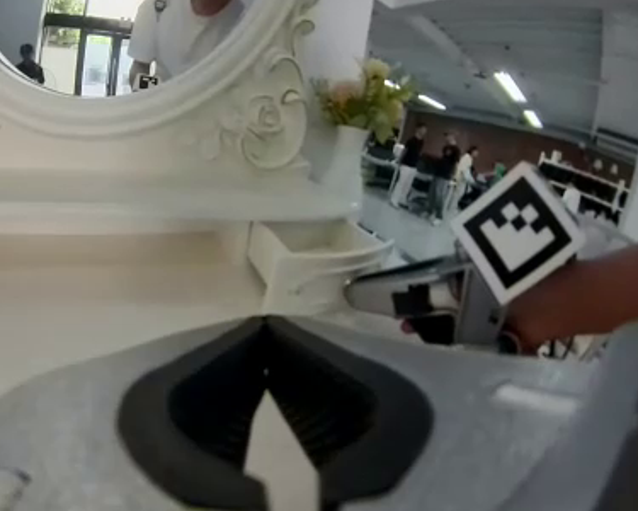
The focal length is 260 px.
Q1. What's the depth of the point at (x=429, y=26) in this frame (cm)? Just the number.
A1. 258.6

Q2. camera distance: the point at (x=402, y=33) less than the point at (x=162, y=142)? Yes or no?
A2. no

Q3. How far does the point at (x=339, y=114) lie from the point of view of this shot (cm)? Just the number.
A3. 41.7

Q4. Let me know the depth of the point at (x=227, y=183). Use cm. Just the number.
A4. 35.5

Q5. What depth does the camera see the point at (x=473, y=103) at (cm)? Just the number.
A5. 436.3

